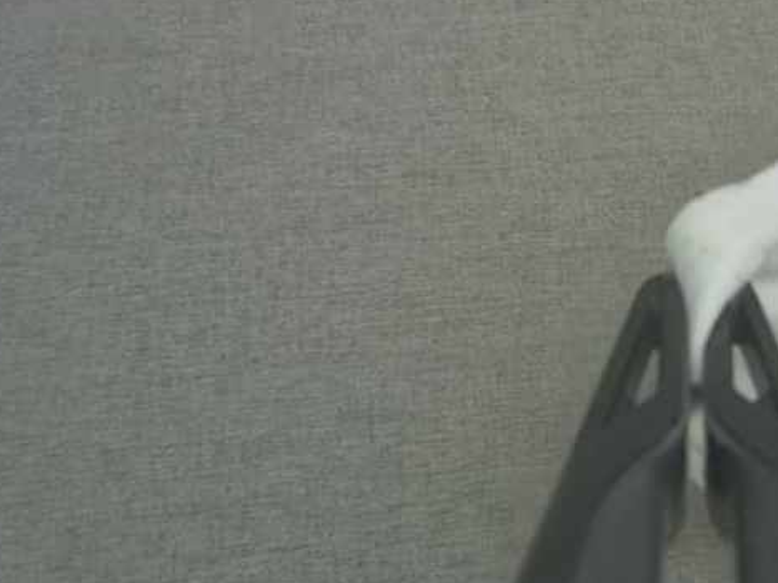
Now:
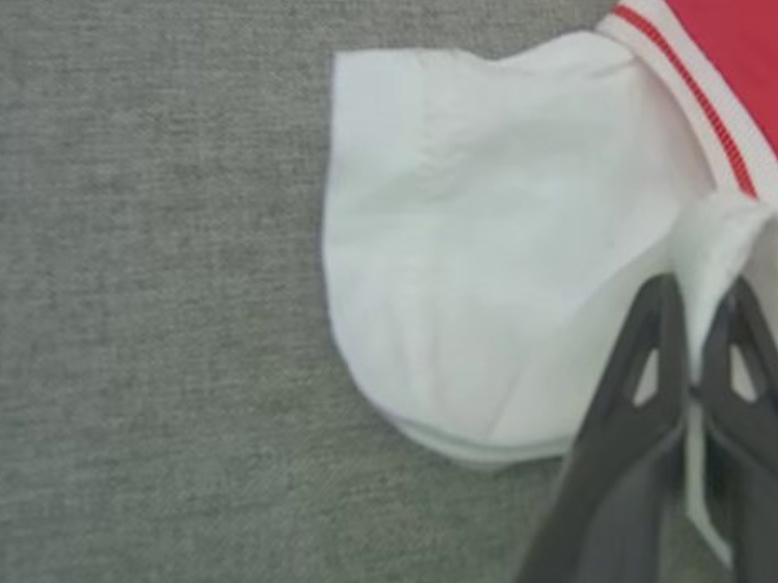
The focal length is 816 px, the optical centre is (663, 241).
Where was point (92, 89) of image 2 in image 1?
[446, 488]
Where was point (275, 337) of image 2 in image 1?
out of view
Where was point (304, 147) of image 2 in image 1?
hidden
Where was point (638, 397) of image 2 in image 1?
on the gripper
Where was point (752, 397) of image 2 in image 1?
on the gripper
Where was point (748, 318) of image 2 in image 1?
on the gripper
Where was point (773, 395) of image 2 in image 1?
on the gripper
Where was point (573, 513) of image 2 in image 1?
on the gripper
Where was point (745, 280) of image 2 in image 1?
on the gripper
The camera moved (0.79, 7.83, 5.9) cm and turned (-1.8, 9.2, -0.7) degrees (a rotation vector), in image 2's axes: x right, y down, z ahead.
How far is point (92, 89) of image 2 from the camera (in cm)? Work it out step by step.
In image 1: (446, 488)
Lens distortion: too large to triangulate
Depth by eye ≈ 13.0 cm
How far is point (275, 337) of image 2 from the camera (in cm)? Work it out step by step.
In image 1: out of view, so can't triangulate
Depth by eye ≈ 12.6 cm
